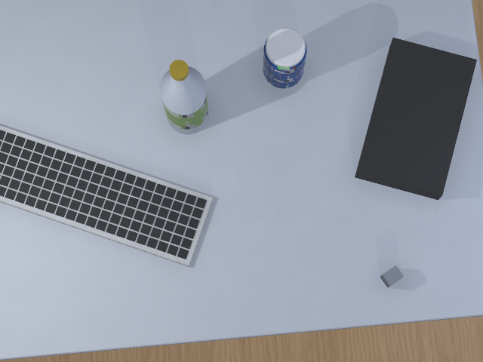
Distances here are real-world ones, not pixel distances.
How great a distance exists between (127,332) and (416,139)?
23.86 inches

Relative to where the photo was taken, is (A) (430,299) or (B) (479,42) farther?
(B) (479,42)

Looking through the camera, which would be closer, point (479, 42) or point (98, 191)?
point (98, 191)

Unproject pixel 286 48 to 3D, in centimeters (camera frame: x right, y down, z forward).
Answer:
(7.6, -22.5, 212.7)

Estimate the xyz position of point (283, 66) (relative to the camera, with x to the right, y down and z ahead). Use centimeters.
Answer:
(7.1, -19.4, 212.9)

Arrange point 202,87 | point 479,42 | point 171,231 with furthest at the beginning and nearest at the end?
point 479,42, point 171,231, point 202,87

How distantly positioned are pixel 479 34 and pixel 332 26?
2.610 feet

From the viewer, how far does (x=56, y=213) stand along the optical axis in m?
2.209

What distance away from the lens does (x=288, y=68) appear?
7.016 feet

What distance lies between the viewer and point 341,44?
7.481ft

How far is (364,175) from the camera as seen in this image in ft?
7.195

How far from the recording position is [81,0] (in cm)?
229.8

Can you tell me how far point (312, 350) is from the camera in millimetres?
2840

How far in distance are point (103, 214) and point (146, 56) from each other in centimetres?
30.3

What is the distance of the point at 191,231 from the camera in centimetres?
220.2

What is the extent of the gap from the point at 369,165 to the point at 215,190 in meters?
0.277

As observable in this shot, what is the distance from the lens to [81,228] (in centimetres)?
220.8
